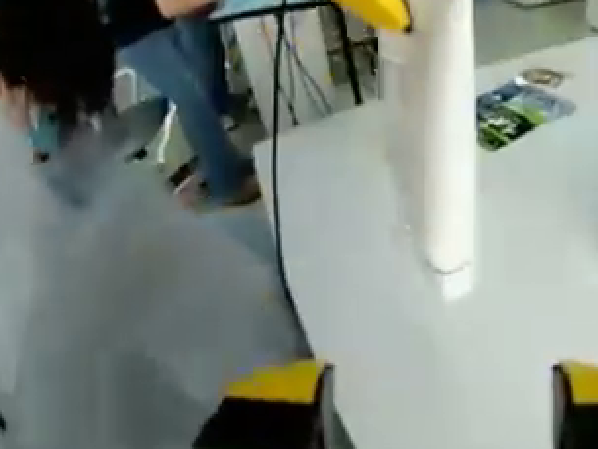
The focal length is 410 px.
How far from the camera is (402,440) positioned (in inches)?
9.02

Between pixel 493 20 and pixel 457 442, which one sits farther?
pixel 493 20

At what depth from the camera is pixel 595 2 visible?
2095 mm

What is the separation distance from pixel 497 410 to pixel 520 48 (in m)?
2.805

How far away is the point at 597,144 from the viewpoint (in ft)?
1.171

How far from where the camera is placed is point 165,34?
1476 mm

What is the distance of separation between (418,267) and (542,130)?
246 millimetres

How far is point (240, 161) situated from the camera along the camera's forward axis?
6.343ft

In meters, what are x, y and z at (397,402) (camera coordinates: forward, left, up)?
(0.250, -0.057, -0.120)

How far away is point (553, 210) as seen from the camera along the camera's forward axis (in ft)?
1.040

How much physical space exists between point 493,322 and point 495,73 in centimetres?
44.5

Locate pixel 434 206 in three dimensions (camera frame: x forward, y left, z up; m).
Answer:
(0.173, -0.059, 0.008)

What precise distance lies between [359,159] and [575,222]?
252mm

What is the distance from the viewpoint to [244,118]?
2.458 m

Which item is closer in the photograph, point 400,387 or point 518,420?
point 518,420

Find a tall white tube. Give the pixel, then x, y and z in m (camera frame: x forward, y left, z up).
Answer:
(434,128), at (0.144, -0.050, 0.036)

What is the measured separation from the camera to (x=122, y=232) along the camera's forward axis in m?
0.257

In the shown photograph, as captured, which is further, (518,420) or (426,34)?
(518,420)
